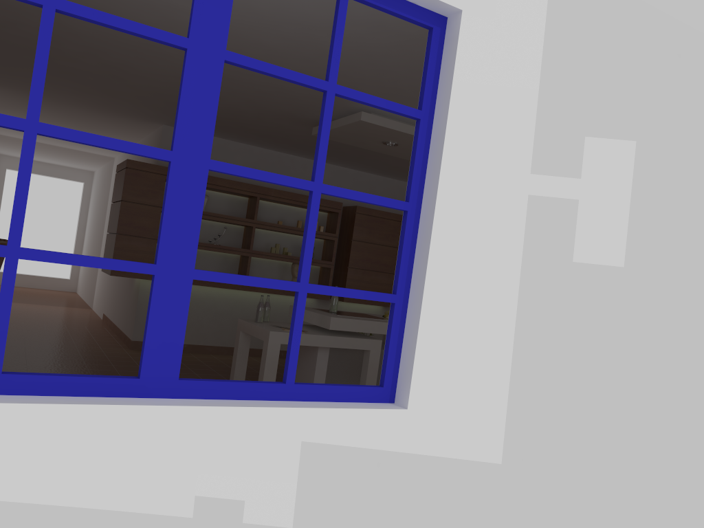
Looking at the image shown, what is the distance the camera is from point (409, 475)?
7.11 ft

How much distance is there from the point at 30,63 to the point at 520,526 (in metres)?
4.97

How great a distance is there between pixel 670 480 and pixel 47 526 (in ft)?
8.83

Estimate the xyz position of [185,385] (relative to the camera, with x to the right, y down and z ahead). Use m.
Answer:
(-0.50, 0.37, 1.85)

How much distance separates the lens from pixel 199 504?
1803 mm

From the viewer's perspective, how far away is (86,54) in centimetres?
453

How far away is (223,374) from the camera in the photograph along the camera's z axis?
19.7 ft

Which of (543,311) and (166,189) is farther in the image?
(543,311)

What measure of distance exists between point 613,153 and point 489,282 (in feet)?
2.82

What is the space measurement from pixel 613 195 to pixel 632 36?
69 centimetres

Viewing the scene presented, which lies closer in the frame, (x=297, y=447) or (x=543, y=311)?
(x=297, y=447)

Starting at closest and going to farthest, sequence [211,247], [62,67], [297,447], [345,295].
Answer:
[297,447]
[345,295]
[62,67]
[211,247]

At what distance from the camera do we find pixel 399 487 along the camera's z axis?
7.05 feet

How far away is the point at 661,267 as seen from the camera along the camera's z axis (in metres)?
2.79

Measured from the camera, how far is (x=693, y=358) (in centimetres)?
295

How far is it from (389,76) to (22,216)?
2934mm

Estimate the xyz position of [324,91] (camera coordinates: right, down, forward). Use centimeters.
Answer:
(-9, -58, 204)

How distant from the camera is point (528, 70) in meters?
2.34

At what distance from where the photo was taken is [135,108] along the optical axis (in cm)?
613

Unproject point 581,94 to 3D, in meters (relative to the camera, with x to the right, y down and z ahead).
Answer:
(0.93, -0.69, 2.48)

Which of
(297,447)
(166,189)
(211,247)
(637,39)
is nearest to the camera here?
(166,189)

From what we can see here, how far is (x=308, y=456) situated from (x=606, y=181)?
1.68m
